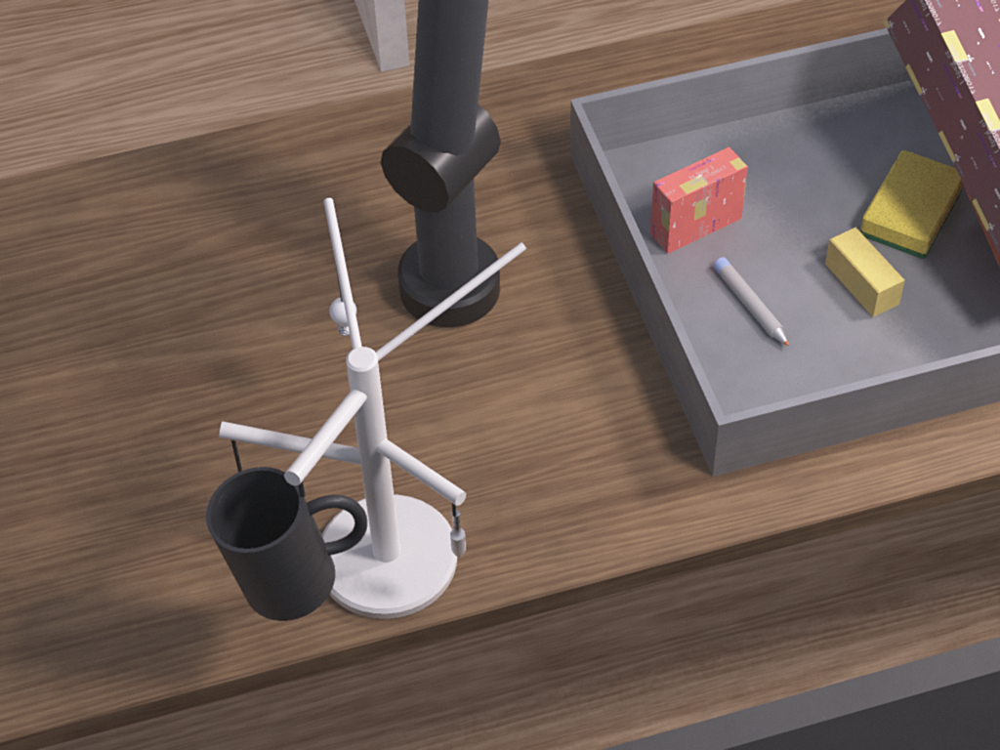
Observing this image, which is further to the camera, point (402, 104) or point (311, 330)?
point (402, 104)

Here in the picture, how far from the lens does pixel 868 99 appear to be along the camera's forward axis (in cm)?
190.4

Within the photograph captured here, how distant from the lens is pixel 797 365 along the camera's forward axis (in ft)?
5.58

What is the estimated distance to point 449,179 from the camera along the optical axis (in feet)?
5.20

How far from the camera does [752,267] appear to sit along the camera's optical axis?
1774mm

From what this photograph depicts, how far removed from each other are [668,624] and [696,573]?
0.08m

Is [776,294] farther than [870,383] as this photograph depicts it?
Yes

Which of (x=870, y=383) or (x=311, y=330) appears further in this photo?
(x=311, y=330)

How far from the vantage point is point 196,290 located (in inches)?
69.91

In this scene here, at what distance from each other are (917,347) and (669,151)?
32.4cm

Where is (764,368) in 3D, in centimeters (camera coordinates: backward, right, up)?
(-170.1, 23.5, 0.6)

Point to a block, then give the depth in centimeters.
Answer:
(864, 271), 171.9 centimeters

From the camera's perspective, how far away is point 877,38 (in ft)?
6.09

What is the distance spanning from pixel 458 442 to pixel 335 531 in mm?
142

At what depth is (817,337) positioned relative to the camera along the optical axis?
172.2cm

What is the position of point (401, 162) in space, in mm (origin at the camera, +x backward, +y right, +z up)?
(-1597, -82, 178)

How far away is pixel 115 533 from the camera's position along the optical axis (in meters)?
1.61

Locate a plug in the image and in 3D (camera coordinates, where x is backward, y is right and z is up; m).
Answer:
[457,536], at (-1.456, -0.032, -0.123)

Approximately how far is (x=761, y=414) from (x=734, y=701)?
0.81 meters
